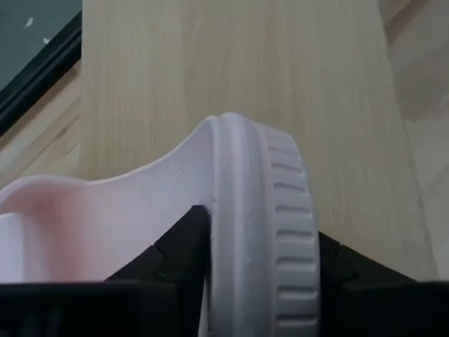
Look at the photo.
[request] Tell me how far into the scene the pink slide at <217, 233> sits, measured from the camera.
[reply] 3 inches
